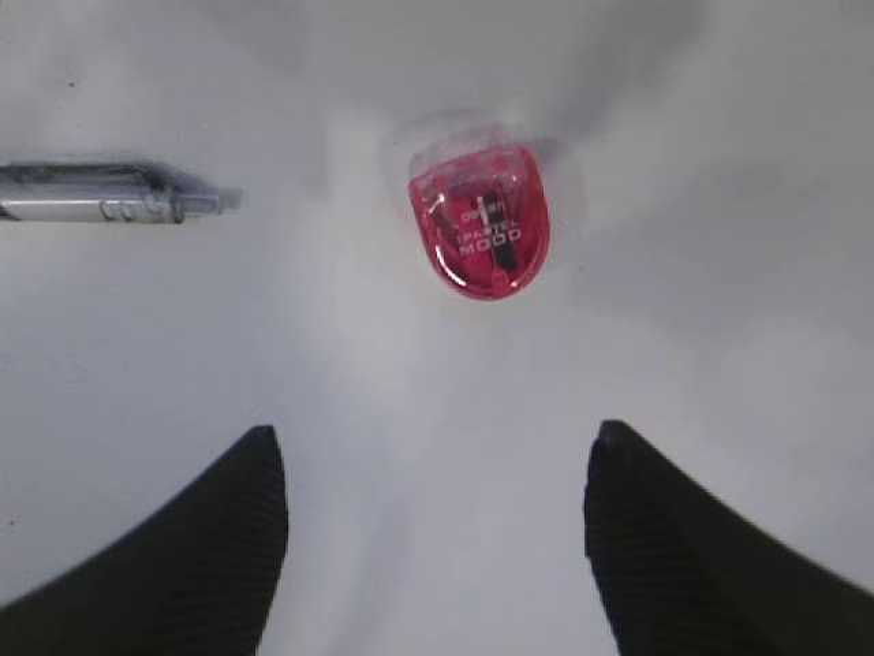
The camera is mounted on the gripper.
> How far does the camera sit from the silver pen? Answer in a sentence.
Measured from the camera, the silver pen is 7.2 in away.
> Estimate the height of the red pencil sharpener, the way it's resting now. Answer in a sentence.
The red pencil sharpener rises 0.8 in from the table.
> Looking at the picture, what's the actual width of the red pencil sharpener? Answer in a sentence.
To fit around the red pencil sharpener, the fingers should spread 1.4 in.
